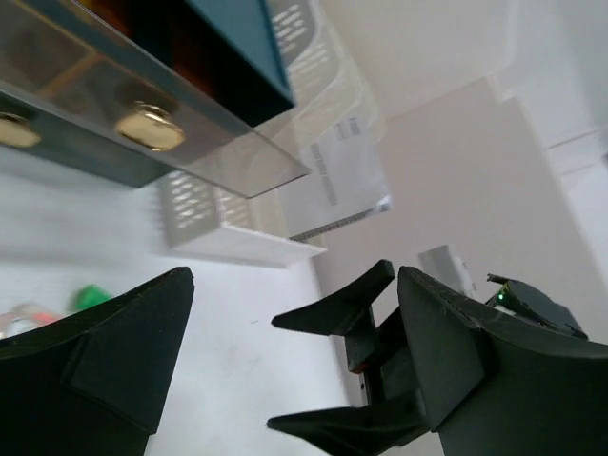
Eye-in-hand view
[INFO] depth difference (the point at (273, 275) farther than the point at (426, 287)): 59.5 centimeters
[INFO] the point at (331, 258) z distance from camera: 92.1 centimeters
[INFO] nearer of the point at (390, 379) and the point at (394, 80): the point at (390, 379)
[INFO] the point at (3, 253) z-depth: 31.1 centimeters
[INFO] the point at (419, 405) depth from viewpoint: 23.3 centimeters
